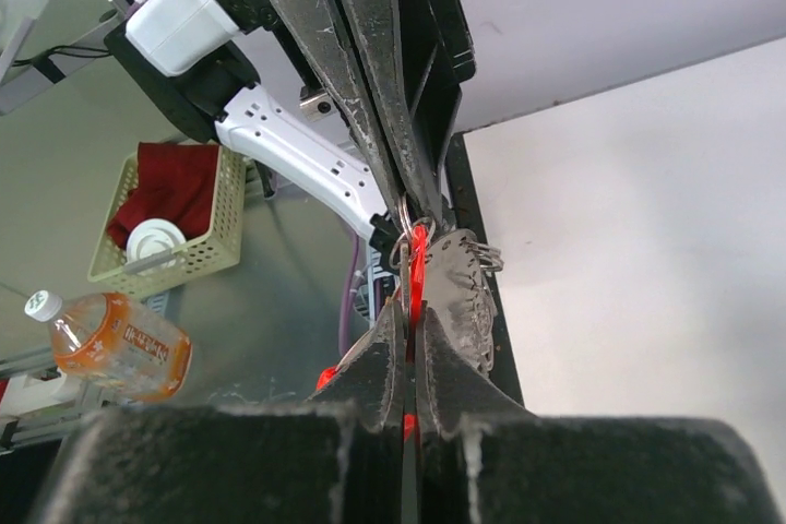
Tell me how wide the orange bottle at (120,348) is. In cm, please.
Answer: 10.0 centimeters
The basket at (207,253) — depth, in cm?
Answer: 68.5 centimeters from the camera.
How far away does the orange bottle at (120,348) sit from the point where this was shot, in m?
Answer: The orange bottle at (120,348) sits about 0.536 meters away.
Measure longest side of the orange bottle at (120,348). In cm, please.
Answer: 19.4 centimeters end to end.
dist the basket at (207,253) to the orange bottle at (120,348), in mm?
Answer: I get 190 millimeters.
